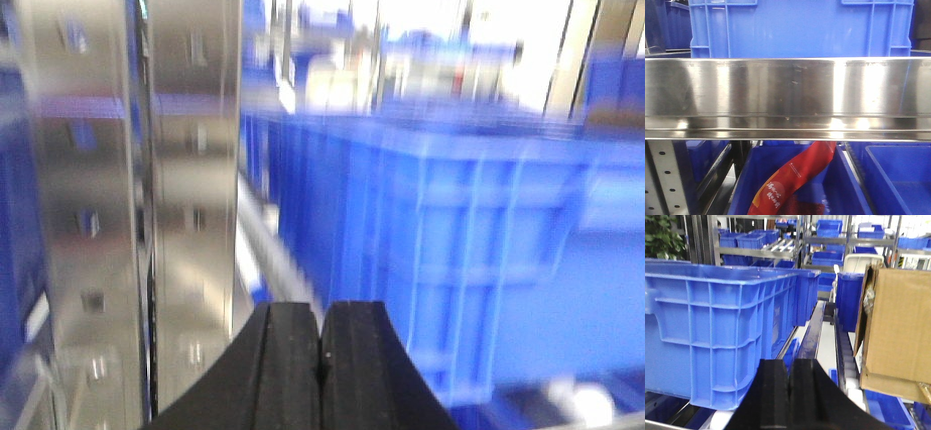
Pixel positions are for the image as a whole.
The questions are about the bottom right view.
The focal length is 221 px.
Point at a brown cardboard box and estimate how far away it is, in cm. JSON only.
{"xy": [895, 327], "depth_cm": 31.8}
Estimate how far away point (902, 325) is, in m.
0.32
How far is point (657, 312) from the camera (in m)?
0.26
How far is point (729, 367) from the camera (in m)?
0.28
